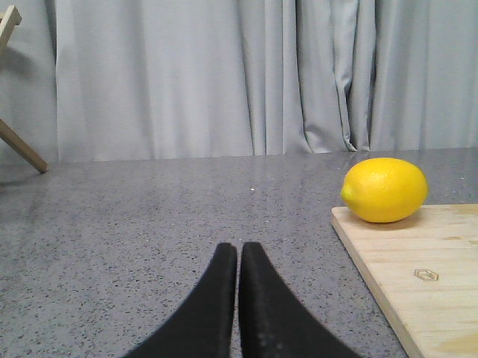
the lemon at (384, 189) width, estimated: 8.0 cm
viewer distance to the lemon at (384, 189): 33.9 cm
